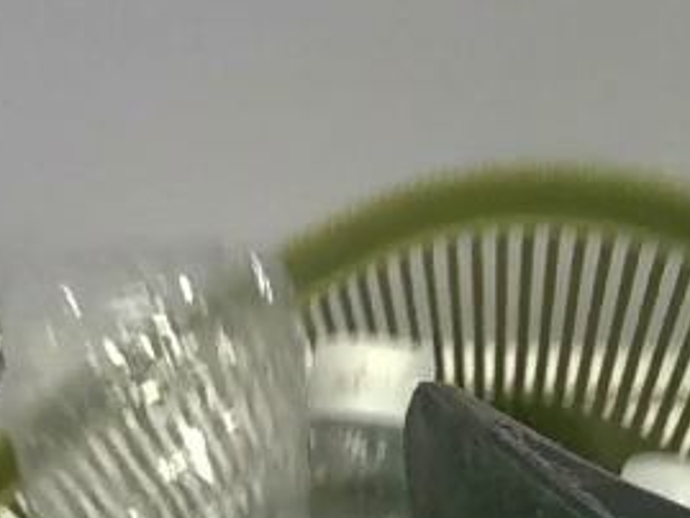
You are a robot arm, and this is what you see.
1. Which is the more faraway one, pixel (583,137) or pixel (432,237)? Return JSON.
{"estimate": "pixel (583,137)"}
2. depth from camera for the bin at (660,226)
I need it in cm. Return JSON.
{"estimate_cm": 27.4}
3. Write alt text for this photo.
A blurry close-up of a clear, shiny plastic object and a white-capped container by a green slatted basket, with a dark gripper finger in front.
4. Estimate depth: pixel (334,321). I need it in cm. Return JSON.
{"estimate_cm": 29.2}
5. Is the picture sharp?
No, it is blurry and grainy, with bright glints on the clear plastic.
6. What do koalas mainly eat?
Eucalyptus leaves
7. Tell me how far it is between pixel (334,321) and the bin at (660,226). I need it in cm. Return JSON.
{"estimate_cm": 8.0}
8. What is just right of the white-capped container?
A dark gripper finger
